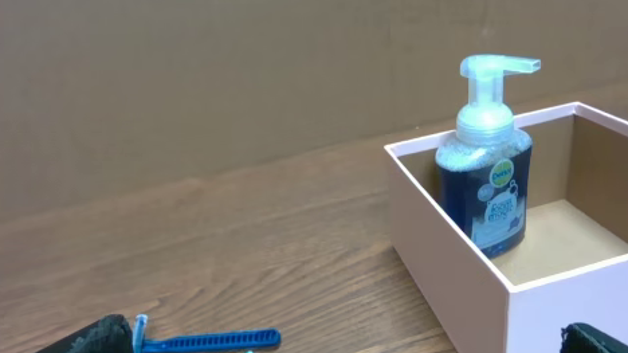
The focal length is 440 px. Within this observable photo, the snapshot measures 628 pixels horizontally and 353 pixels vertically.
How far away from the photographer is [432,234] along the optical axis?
0.915ft

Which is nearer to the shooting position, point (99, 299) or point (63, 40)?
point (99, 299)

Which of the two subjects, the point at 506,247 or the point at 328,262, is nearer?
the point at 506,247

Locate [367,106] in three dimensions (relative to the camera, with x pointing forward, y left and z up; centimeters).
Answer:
(62.2, -7.7, 10.0)

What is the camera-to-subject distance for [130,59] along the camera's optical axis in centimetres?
54.2

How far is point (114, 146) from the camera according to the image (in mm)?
584

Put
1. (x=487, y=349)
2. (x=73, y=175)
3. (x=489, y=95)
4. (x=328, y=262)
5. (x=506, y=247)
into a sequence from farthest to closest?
1. (x=73, y=175)
2. (x=328, y=262)
3. (x=506, y=247)
4. (x=489, y=95)
5. (x=487, y=349)

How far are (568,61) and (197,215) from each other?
0.593 meters

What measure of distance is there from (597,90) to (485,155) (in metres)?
0.496

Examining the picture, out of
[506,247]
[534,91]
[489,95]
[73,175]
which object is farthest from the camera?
[534,91]

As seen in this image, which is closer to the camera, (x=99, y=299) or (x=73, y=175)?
(x=99, y=299)

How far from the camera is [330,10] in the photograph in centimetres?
55.8

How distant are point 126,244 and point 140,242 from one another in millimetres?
14

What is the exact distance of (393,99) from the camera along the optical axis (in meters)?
0.626

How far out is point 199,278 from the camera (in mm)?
413

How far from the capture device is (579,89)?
67.5 centimetres

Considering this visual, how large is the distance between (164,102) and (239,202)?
0.537 feet

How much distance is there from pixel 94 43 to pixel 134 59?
0.147 ft

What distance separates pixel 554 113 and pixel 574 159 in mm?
51

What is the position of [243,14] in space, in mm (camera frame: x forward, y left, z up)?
(542, 85, 198)

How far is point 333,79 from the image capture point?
597mm

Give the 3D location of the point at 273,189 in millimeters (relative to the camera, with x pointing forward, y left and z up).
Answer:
(547, 49, -17)

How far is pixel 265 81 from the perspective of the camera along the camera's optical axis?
58.2 cm
